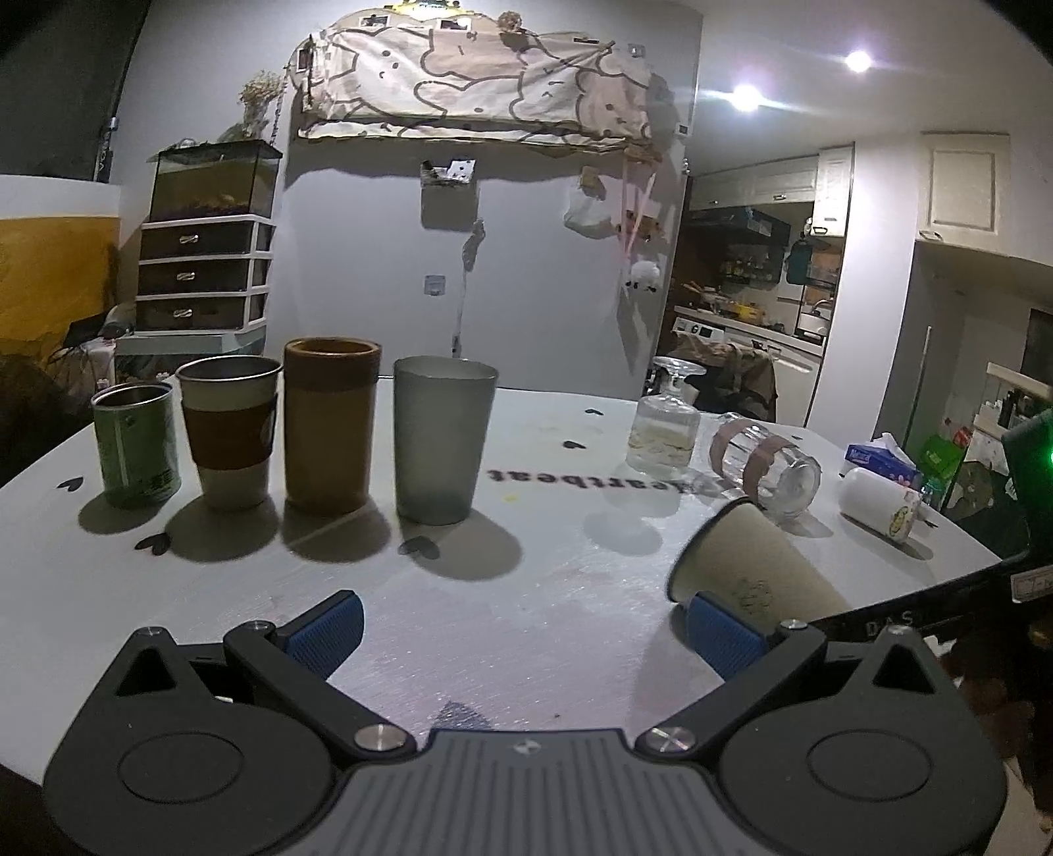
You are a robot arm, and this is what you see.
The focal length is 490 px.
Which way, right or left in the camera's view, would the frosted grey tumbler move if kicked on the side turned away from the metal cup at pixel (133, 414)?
Left
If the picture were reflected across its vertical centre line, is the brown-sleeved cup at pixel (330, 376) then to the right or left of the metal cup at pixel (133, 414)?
Left
